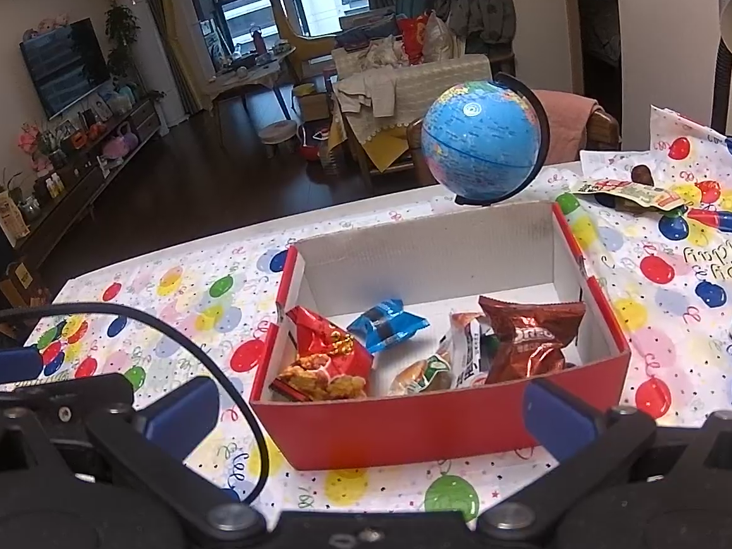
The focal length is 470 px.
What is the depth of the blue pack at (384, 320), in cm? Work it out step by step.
Real size ≈ 4.6 cm
Edges: (375, 306), (399, 343)
Size in pixels = √((399 - 375)² + (343 - 306)²) = 44 px
Depth = focal length · real size / size in pixels = 470 · 4.6 / 44 = 49.1 cm
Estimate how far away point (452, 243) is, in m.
0.485
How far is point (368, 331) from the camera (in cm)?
46.4
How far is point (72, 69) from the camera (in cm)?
315.3
